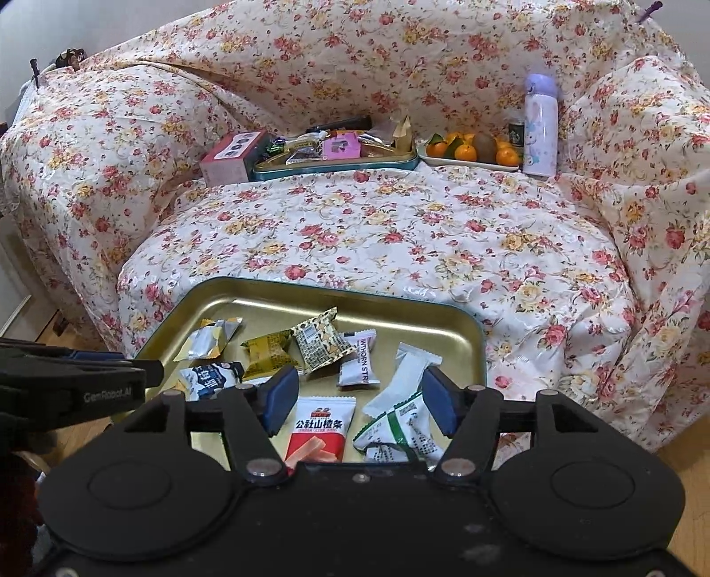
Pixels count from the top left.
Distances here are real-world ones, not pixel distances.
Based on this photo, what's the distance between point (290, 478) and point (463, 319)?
273 mm

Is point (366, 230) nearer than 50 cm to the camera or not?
Yes

